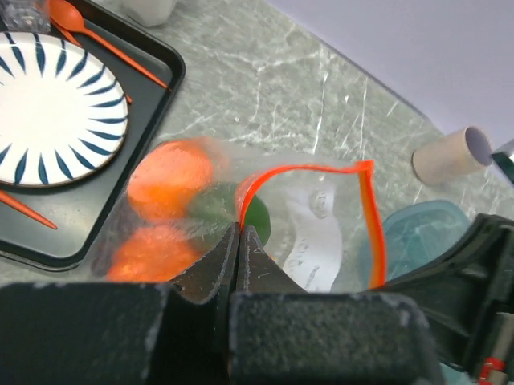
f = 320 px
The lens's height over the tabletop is 0.422 m.
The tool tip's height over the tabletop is 0.284 m.
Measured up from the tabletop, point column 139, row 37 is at 0.016 m.
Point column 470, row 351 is 0.283 m above the tabletop.
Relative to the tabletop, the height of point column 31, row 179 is 0.015 m.
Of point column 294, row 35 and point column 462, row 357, point column 462, row 357 is higher.
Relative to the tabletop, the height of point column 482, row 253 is 0.300 m.
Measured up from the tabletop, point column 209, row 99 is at 0.000 m.
